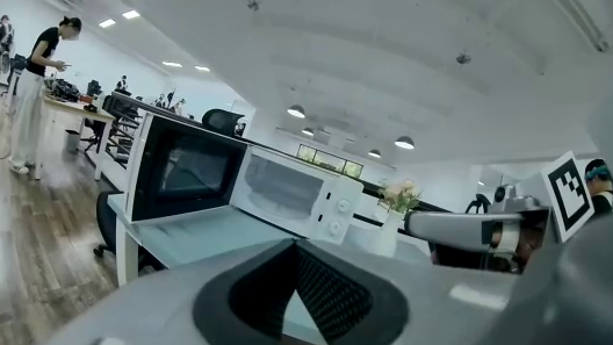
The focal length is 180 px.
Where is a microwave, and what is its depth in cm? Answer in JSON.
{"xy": [310, 201], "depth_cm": 56.3}
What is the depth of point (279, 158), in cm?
58.5
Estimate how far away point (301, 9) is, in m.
2.417
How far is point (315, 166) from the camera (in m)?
0.571
